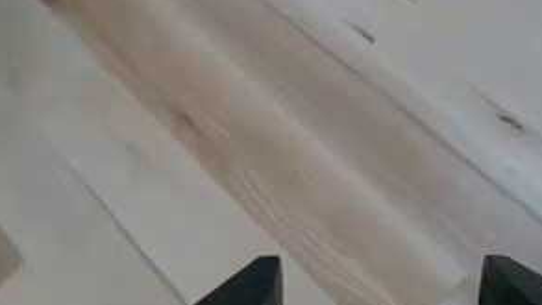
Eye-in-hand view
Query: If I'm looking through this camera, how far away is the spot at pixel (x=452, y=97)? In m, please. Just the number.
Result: 0.25
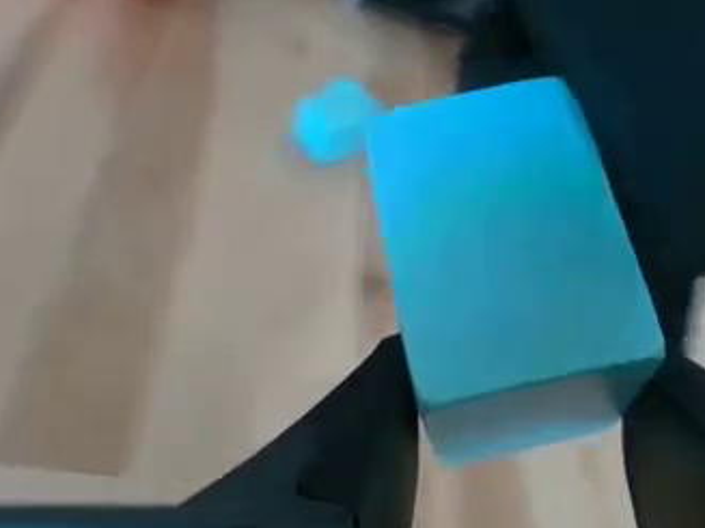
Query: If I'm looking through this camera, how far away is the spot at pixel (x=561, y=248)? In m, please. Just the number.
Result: 0.08
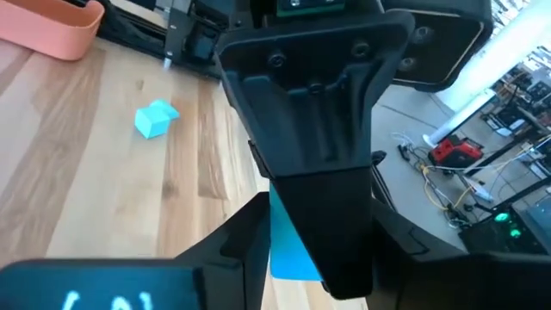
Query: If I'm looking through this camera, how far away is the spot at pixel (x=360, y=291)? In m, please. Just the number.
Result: 0.08
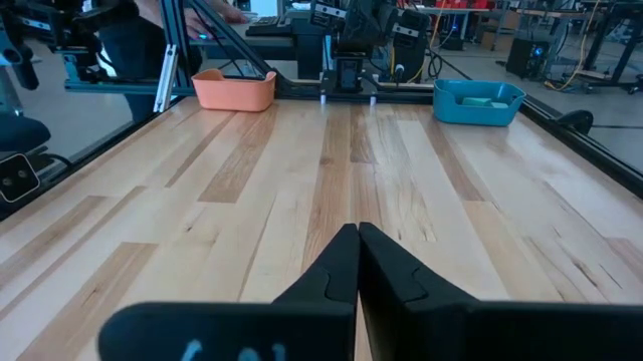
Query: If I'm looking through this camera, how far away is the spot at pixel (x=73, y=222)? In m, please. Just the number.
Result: 0.34
